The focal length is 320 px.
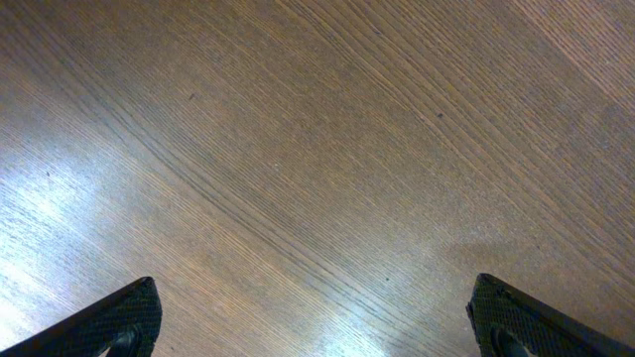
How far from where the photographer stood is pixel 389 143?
10.15 inches

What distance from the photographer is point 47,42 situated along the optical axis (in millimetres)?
257

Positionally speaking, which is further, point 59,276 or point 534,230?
point 59,276

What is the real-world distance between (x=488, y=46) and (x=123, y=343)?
27.4cm

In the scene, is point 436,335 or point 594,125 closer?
point 594,125

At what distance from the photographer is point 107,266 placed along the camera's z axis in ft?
0.986

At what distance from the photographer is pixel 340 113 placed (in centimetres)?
25.5

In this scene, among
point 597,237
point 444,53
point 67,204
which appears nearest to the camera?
point 444,53

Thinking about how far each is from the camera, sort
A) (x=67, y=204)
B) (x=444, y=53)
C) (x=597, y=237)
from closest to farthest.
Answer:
(x=444, y=53)
(x=597, y=237)
(x=67, y=204)

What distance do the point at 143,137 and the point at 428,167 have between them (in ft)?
0.779

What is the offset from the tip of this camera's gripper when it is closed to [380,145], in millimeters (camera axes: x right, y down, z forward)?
(51, -61, 164)

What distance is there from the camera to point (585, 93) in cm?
24.1

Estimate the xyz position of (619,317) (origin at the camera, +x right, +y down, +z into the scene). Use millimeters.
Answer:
(264, 122, 281)

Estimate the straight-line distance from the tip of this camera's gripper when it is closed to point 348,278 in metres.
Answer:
0.202

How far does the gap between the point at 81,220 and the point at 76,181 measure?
0.036 m

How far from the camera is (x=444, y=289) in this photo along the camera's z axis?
28.5 centimetres

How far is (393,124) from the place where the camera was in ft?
0.835

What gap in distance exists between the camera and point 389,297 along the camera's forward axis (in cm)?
29.0

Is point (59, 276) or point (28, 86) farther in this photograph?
point (59, 276)

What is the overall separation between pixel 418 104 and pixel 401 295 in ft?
0.547

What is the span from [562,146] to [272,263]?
0.257 meters

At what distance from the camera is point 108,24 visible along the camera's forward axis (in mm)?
251

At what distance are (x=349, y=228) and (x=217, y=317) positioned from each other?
6.11 inches

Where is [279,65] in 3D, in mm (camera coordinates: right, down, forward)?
(-31, -88, 250)

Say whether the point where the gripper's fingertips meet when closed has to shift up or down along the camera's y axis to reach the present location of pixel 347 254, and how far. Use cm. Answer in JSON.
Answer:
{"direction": "down", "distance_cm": 3.2}

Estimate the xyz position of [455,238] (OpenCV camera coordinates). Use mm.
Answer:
(117, 50, 273)

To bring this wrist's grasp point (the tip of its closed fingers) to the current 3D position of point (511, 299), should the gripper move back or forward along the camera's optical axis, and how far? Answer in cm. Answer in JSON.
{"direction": "back", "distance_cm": 1.9}
